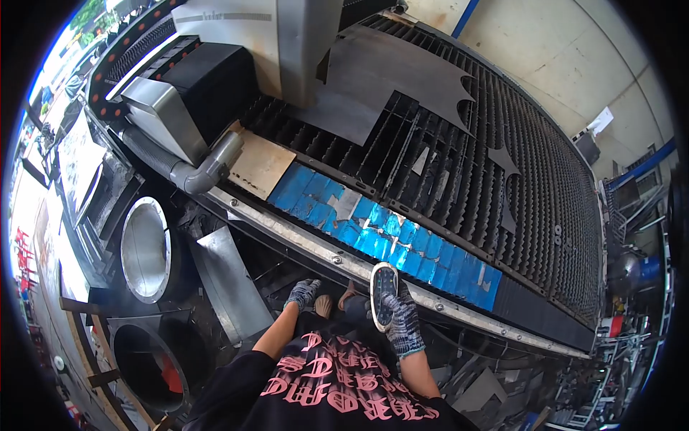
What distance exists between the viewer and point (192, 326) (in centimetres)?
120.0

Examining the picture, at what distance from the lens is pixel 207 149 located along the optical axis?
0.677m

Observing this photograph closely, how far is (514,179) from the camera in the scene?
1.120m

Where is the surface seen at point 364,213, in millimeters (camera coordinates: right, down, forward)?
(64, -19, 866)

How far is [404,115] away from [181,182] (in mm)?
1142

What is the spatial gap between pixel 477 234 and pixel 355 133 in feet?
2.591

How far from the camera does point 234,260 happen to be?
1.356m

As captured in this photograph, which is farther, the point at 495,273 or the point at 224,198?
the point at 495,273

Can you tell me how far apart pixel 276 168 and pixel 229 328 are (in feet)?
3.434

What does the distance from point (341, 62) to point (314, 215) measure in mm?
942

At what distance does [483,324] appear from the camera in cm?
78.1

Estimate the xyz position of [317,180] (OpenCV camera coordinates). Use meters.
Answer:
(-0.123, -0.156, 0.875)

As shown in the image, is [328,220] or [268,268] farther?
[268,268]

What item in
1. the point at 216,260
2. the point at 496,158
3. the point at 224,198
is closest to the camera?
the point at 224,198

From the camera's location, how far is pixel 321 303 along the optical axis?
4.375 ft

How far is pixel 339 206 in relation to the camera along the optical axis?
85.6 cm

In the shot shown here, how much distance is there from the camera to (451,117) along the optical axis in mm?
1106

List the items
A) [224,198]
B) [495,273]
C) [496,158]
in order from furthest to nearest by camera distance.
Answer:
1. [496,158]
2. [495,273]
3. [224,198]

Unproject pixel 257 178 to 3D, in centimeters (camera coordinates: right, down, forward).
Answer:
(-34.9, -15.5, 79.0)

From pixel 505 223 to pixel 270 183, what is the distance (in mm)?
1171

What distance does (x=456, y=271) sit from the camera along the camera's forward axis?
853 mm

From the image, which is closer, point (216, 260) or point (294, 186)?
point (294, 186)

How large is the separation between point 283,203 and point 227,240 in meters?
0.900
